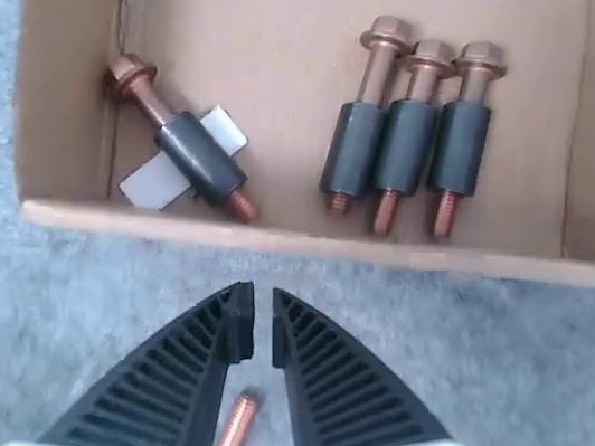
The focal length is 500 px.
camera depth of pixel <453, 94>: 7.9 in
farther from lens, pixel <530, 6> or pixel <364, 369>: pixel <530, 6>
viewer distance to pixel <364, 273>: 8.0 in
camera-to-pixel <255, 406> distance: 7.9 in
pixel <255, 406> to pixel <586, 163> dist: 6.3 in
